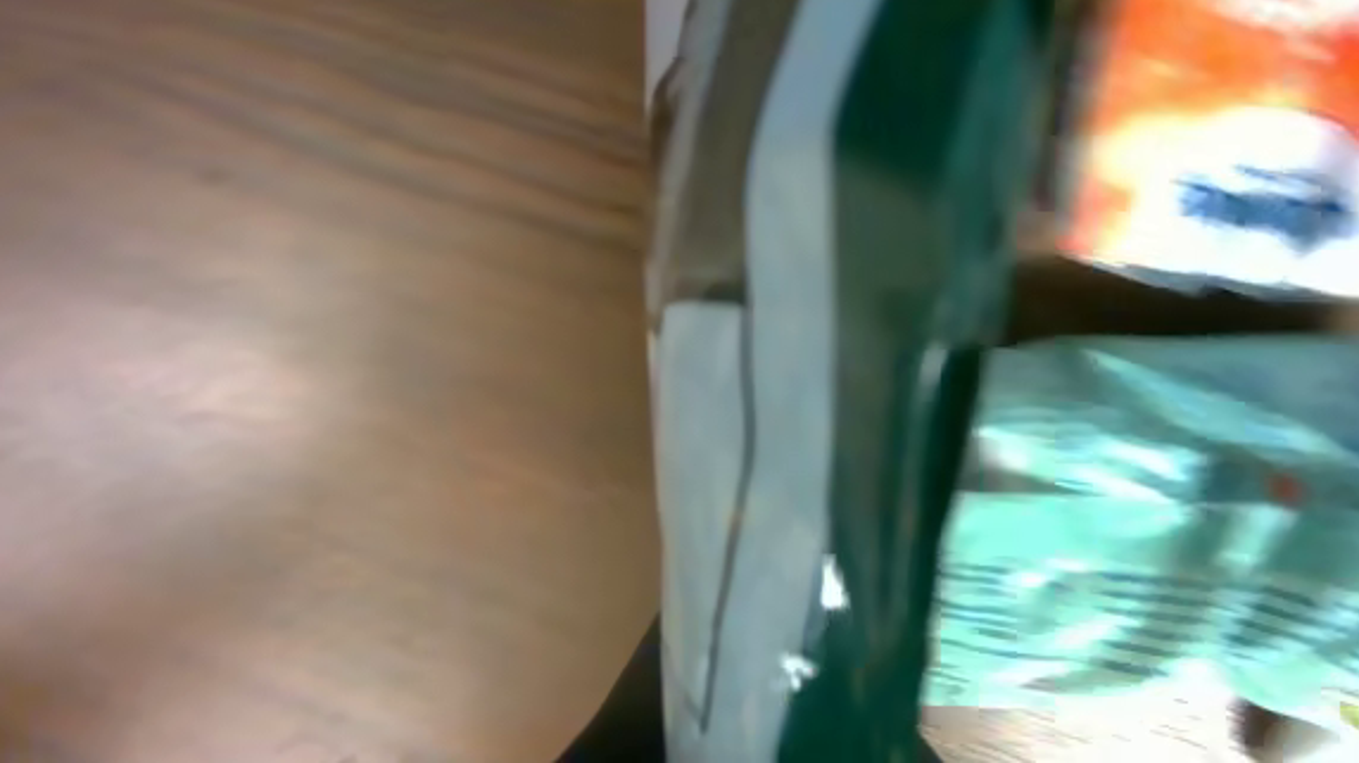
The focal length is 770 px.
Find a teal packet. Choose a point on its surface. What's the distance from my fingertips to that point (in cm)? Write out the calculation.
Where the fingertips would meet: at (742, 616), depth: about 9.5 cm
Teal packet: at (1155, 550), depth: about 13.0 cm
Forward = object depth - fingertip depth = 13.0 - 9.5 = 3.5 cm
Right of the fingertips: about 7.0 cm
Down from the fingertips: about 0.2 cm
Distance = sqrt(forward^2 + right^2 + down^2) = sqrt(3.5^2 + 7.0^2 + 0.2^2) = 7.8 cm
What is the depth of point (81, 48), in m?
0.20
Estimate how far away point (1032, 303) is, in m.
0.15
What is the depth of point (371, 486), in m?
0.21
